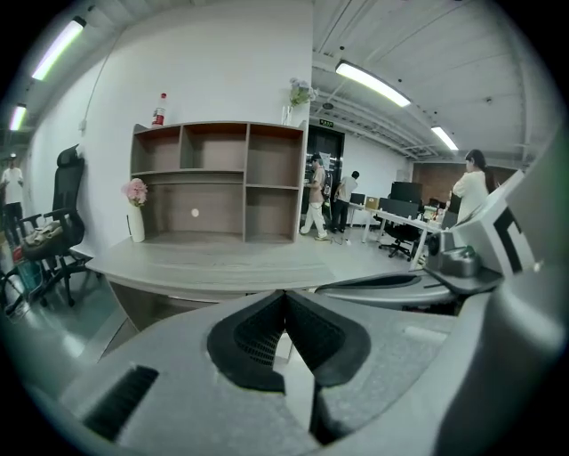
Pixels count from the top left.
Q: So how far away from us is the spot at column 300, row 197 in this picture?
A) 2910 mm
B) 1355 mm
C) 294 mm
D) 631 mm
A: D
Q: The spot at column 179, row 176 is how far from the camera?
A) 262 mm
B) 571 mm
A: B
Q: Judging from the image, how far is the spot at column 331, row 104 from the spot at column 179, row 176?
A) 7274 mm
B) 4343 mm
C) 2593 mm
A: C
